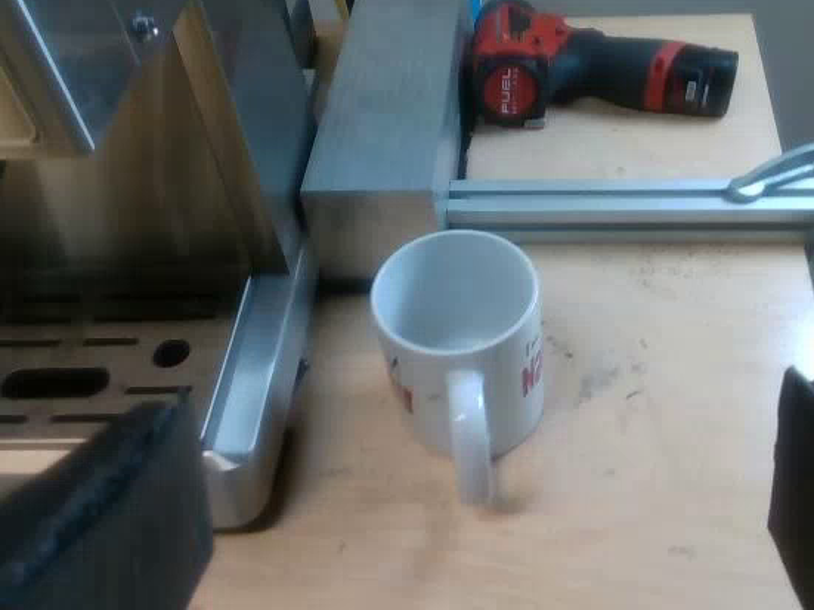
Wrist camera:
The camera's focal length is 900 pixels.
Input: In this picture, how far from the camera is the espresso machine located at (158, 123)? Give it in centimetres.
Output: ~44.0 centimetres
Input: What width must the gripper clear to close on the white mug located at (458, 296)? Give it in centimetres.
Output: ~7.6 centimetres
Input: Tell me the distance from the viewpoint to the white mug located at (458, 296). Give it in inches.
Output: ~19.1 inches
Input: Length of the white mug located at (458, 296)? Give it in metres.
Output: ~0.134 metres
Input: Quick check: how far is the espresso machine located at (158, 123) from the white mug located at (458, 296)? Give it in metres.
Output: ~0.173 metres
